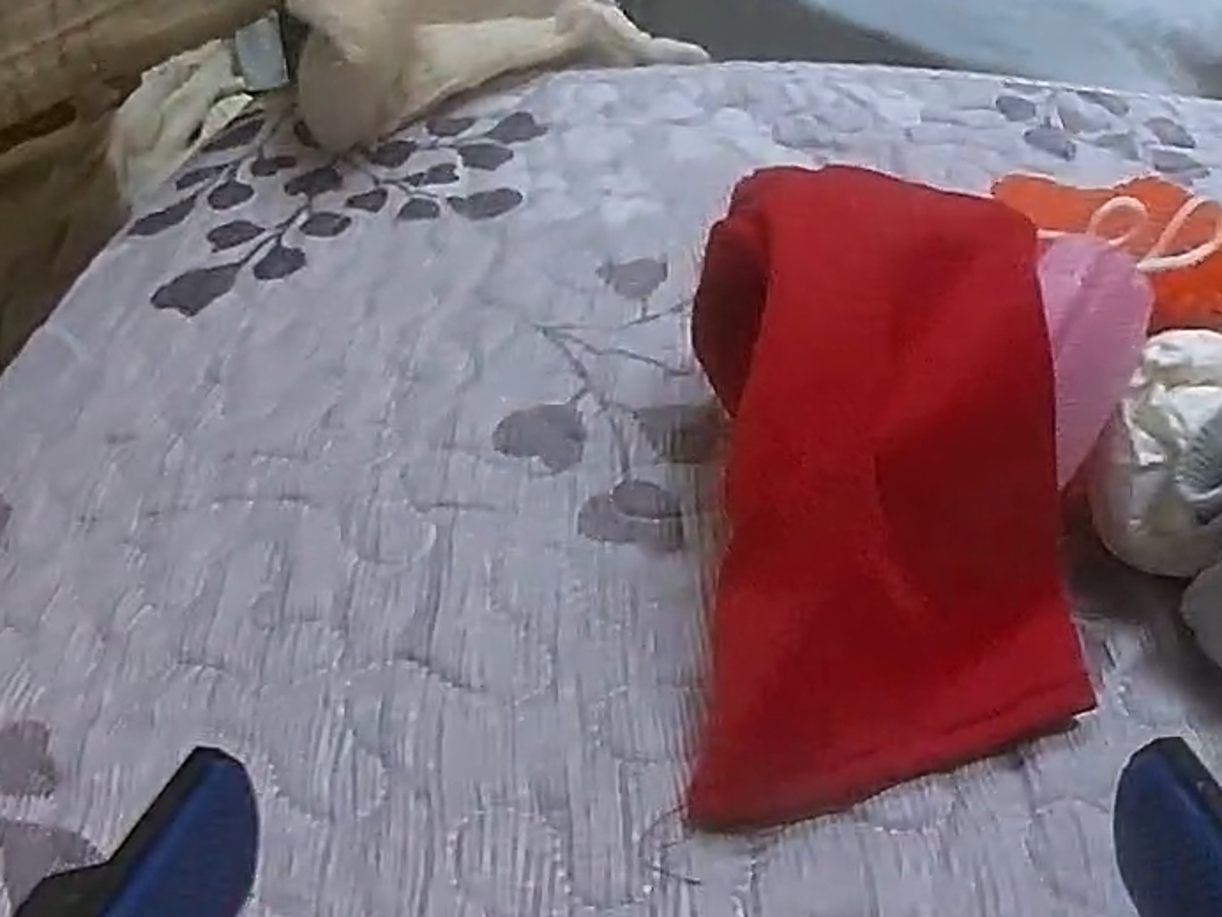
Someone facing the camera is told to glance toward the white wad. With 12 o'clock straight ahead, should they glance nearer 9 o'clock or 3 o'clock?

9 o'clock

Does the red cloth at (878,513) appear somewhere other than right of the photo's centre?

no

